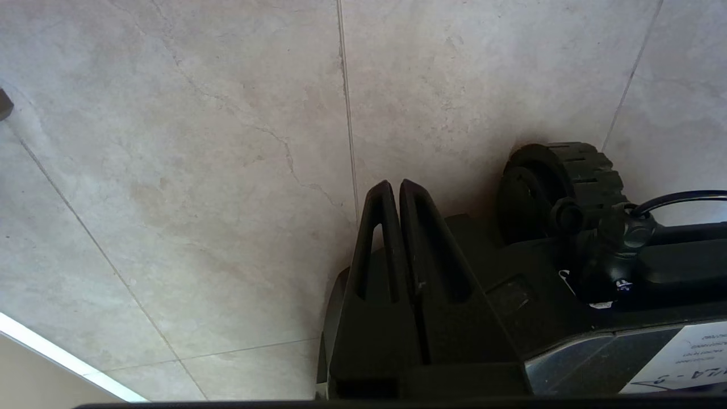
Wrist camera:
Prompt: Say whether pixel [661, 105] is located less than 7in from the camera that shot this.
Response: No

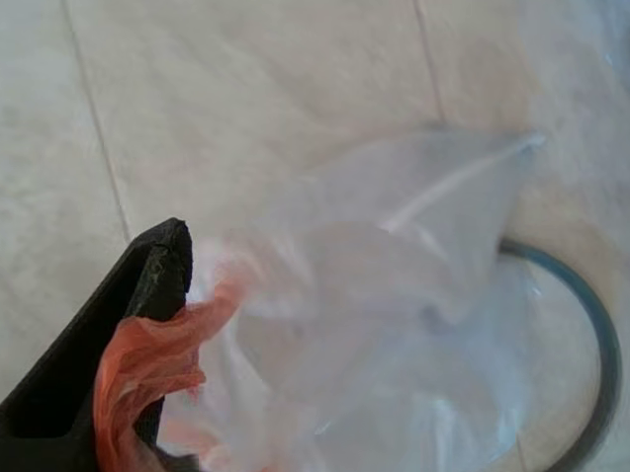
Prompt: Say whether pixel [377, 185] is located less than 30in from the camera that shot this.
Response: Yes

